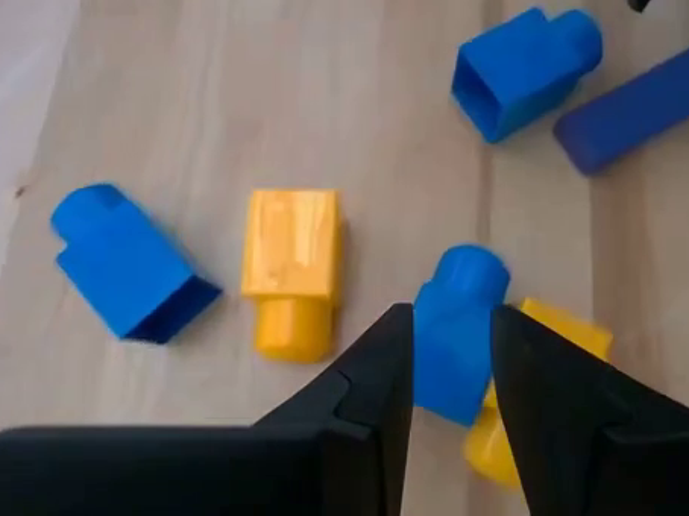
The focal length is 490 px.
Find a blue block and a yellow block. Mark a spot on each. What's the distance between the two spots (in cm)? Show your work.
Blue block: at (128, 270), depth ≈ 16.2 cm
Yellow block: at (293, 237), depth ≈ 16.7 cm
Difference across the image ≈ 5.5 cm
Depth difference = 16.7 - 16.2 = 0.5 cm
Straight-line distance = sqrt(difference across the image^2 + depth difference^2) = sqrt(5.5^2 + 0.5^2) = 5.5 cm
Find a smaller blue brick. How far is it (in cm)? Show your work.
Pixel: (650, 105)
Edges: (630, 82), (659, 132)
Size in pixels = sqrt((659 - 630)^2 + (132 - 82)^2) = 58 px
Physical size ≈ 2.4 cm
Distance = focal length * physical size / size in pixels = 490 * 2.4 / 58 = 20.3 cm
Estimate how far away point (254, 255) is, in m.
0.165
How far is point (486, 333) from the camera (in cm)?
16.2
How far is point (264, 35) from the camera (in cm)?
22.3
